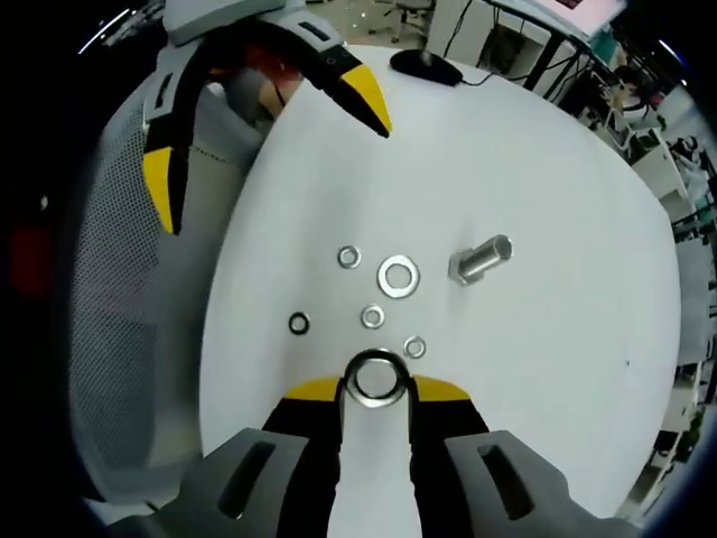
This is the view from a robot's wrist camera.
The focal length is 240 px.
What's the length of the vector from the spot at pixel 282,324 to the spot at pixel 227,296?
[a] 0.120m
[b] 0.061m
b
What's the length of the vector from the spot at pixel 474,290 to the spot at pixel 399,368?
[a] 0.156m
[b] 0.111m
b
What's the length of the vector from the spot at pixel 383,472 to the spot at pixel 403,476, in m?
0.021m
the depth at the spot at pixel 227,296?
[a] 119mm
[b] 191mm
b
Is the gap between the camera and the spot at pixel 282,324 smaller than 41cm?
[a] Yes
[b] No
a
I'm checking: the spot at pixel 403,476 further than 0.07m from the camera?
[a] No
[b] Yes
b
